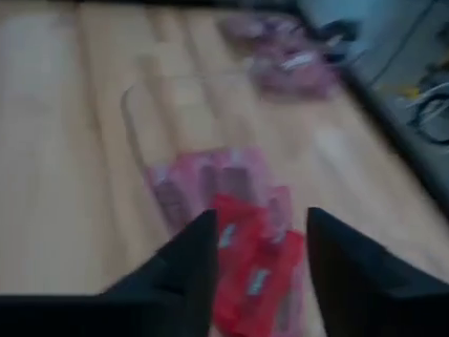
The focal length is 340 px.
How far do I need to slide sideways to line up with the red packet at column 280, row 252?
Right by 0.043 m

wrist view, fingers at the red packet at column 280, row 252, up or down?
Down

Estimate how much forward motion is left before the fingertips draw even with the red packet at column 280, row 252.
0.172 m

